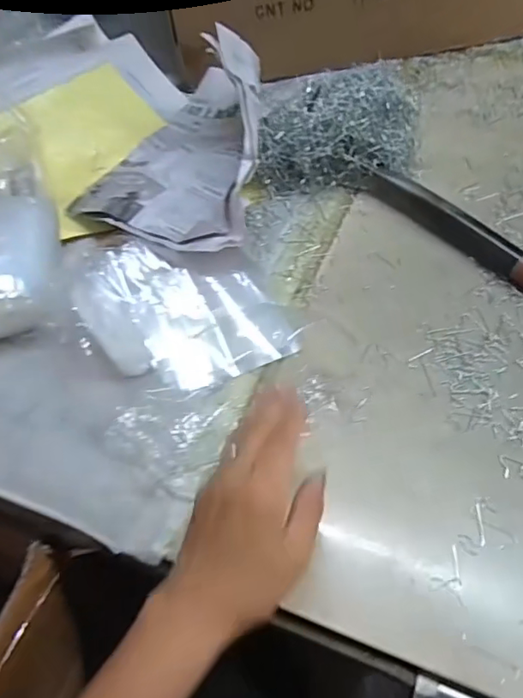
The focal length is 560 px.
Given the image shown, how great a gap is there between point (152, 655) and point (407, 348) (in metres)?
0.31

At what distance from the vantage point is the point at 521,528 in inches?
15.17

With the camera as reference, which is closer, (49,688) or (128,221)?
(49,688)

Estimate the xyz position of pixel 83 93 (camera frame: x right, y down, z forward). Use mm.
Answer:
(-215, -308, 673)

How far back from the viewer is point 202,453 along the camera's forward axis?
0.43 m

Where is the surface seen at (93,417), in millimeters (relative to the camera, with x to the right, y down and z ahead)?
(-136, 55, 453)

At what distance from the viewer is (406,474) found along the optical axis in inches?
16.35

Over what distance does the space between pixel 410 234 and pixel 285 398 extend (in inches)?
11.09

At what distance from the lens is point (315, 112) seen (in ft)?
1.90

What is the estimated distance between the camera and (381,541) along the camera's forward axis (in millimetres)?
386

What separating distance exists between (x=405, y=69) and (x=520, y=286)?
0.44 meters

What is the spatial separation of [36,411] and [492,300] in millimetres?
415

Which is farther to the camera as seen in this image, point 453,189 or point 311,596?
point 453,189

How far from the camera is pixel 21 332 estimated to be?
0.49m

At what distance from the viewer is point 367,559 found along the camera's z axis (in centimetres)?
37.8

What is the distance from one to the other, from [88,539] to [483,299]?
39.3cm

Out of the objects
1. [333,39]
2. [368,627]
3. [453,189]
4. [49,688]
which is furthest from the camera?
[333,39]

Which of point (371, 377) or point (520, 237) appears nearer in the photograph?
point (371, 377)

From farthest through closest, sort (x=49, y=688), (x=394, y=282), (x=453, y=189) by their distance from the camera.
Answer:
(x=453, y=189)
(x=394, y=282)
(x=49, y=688)

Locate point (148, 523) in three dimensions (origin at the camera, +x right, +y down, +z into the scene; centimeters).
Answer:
(-8.2, 12.7, 40.5)

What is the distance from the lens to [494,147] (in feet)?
2.18

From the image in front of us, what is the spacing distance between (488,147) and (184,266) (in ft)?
1.33

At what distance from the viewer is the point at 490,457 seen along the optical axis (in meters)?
0.42
